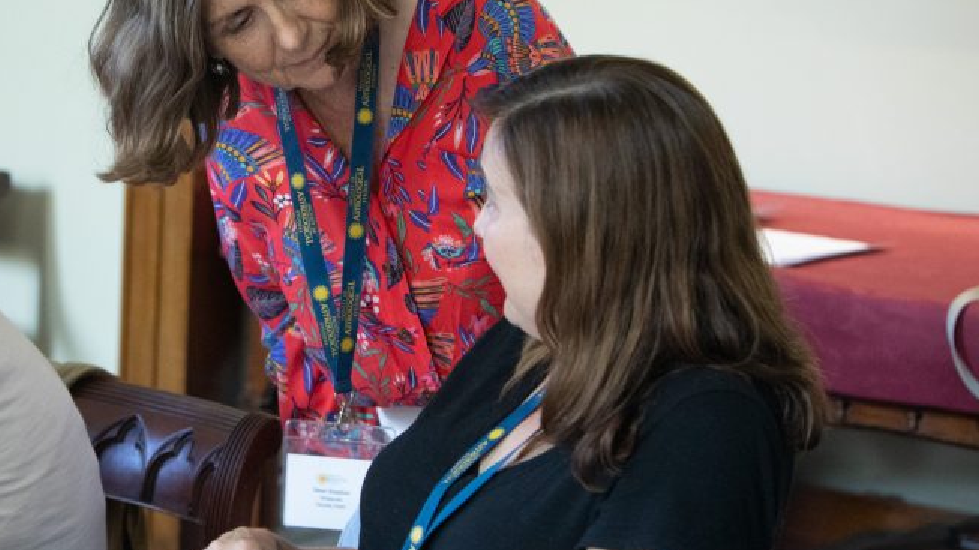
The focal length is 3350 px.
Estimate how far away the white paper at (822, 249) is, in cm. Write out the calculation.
Endpoints: (758, 234), (874, 250)
Physical size ≈ 11.3 cm
Size in pixels = √((874 − 758)² + (250 − 234)²) = 117 px
Distance from the camera = focal length × physical size ÷ size in pixels = 3350 × 11.3 ÷ 117 = 323.5 cm
